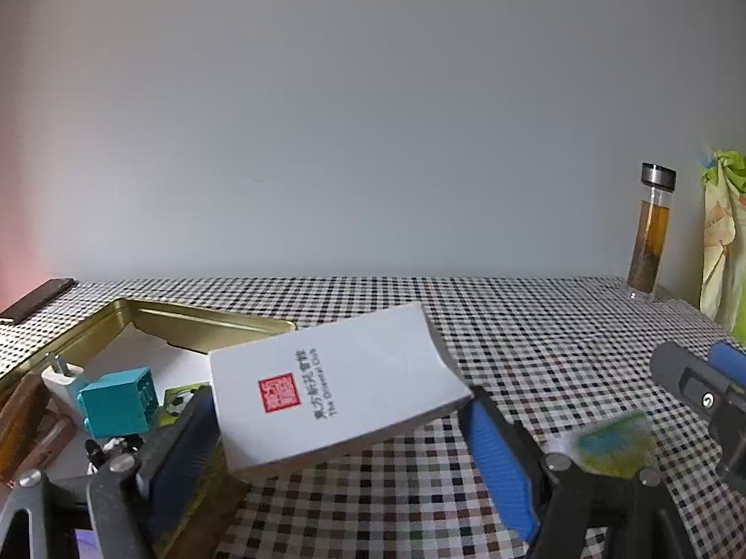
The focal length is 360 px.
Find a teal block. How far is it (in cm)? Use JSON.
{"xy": [119, 402], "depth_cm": 16.8}
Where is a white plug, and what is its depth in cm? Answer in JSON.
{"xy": [64, 379], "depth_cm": 17.8}
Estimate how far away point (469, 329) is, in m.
0.351
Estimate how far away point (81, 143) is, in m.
0.430
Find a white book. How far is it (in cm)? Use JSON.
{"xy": [345, 393], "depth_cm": 9.9}
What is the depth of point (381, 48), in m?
0.382
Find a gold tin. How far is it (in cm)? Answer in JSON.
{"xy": [211, 327], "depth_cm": 28.4}
